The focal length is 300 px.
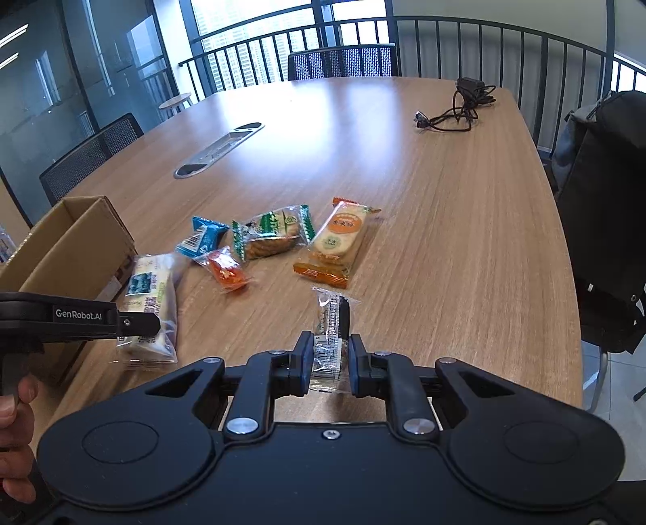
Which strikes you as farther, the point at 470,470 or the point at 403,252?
the point at 403,252

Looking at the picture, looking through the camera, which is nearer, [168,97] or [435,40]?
[435,40]

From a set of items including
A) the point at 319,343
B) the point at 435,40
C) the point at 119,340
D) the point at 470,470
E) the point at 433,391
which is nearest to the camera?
the point at 470,470

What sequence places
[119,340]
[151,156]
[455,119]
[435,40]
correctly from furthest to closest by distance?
1. [435,40]
2. [151,156]
3. [455,119]
4. [119,340]

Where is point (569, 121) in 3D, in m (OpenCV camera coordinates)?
(0.420, -0.260, 0.359)

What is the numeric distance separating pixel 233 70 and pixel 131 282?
2.249 metres

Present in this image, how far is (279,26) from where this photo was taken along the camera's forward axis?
1.606m

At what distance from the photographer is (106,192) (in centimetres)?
54.1

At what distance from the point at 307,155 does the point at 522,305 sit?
36.9 centimetres

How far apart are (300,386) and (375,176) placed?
1.075ft

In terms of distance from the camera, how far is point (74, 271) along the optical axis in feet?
0.714

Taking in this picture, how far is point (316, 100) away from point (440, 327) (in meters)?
0.679

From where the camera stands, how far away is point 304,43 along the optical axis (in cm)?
151.8

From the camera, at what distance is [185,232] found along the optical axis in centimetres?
35.1

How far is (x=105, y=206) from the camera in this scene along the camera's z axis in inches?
9.86

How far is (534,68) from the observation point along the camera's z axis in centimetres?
103.8

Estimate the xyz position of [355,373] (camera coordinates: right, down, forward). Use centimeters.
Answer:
(0.8, 3.6, 9.8)

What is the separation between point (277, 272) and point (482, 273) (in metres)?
0.185

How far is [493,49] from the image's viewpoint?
108.8 centimetres

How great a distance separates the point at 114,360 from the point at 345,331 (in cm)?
23.6

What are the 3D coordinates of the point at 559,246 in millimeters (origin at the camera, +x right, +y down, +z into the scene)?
(235, -22, 246)

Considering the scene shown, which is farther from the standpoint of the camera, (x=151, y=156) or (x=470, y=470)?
(x=151, y=156)

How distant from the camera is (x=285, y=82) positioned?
3.107 feet
